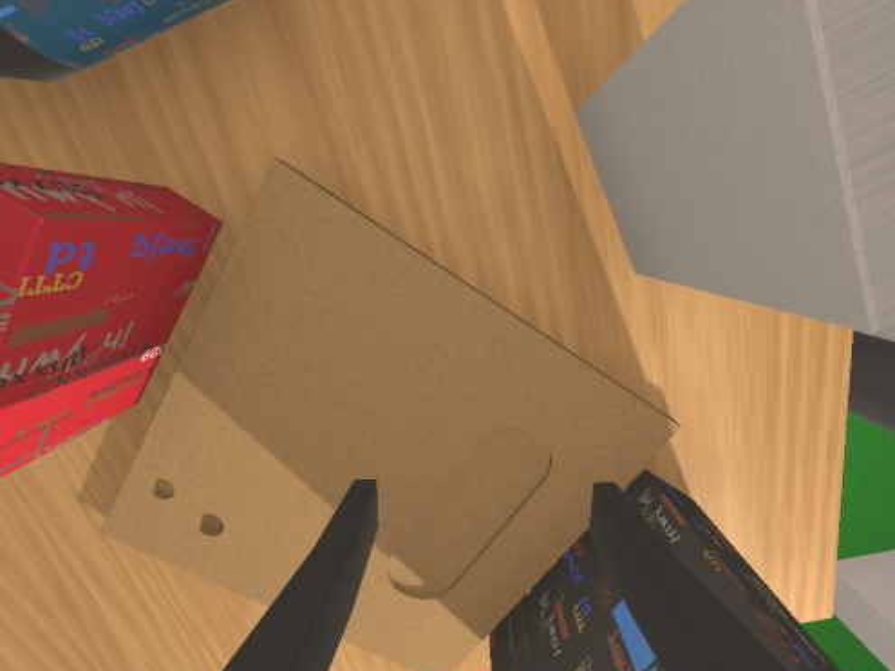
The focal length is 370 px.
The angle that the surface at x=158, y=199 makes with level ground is 90°.
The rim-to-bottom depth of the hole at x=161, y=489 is 0.5 centimetres.
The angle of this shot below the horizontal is 74°.
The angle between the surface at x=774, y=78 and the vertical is 0°.
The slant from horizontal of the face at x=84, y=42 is 85°.
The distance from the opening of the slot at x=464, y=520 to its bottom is 0.4 centimetres.
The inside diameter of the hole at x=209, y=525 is 1.4 centimetres.
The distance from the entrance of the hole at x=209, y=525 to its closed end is 0.5 centimetres.
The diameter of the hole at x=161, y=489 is 1.2 centimetres.
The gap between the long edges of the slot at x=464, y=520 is 4.0 centimetres.
